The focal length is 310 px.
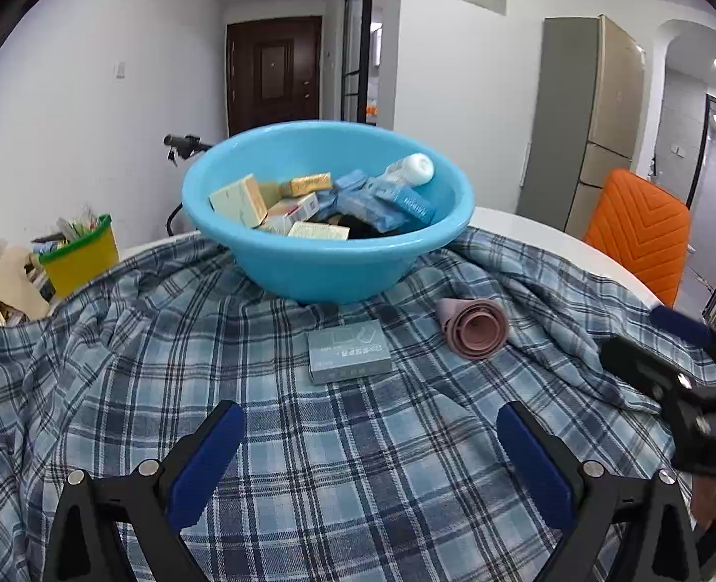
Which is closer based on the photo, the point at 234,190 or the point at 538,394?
the point at 538,394

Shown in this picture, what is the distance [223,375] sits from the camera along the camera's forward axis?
23.7 centimetres

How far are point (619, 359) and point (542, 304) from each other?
201 millimetres

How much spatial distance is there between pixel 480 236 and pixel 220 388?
35.5 cm

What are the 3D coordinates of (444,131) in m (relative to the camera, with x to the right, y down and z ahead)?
(0.465, -0.890, 1.483)

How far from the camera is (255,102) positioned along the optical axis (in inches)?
127.97

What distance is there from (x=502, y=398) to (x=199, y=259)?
15.72 inches

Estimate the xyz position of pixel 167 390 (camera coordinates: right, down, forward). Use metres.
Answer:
(-0.163, 0.080, 0.212)

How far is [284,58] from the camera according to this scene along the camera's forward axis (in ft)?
9.777

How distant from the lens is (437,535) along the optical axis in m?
0.135

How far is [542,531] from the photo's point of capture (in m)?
0.125

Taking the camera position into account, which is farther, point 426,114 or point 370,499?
point 426,114

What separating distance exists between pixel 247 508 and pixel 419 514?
10.9 centimetres

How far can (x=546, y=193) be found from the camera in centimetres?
156.0

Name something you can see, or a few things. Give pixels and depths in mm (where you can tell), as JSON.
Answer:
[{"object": "white round table", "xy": [545, 232], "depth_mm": 536}, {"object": "blue basin", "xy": [321, 272]}, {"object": "rumpled blue plaid cloth", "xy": [321, 500], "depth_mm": 157}]

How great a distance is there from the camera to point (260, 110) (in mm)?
3331

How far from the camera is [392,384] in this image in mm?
232

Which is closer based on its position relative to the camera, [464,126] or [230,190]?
[230,190]
